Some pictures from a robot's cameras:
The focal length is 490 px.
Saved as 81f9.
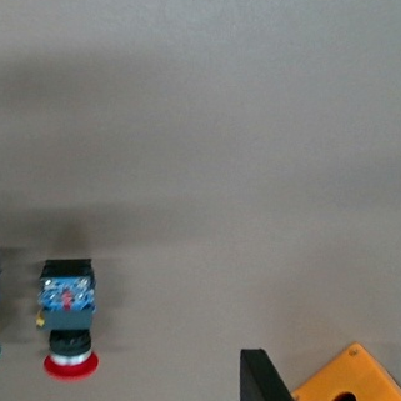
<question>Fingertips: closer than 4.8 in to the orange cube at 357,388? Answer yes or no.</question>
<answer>no</answer>
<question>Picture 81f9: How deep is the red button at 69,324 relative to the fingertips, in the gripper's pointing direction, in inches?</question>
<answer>6.2</answer>
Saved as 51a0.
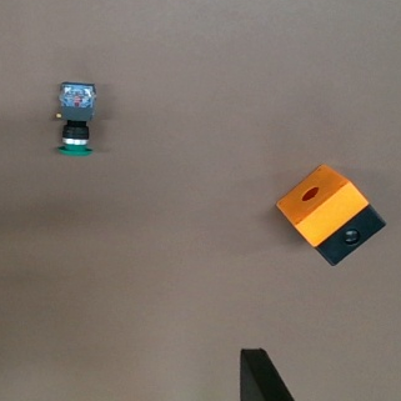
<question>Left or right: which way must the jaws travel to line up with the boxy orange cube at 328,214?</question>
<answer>right</answer>
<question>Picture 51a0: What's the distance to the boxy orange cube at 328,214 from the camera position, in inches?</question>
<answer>19.5</answer>
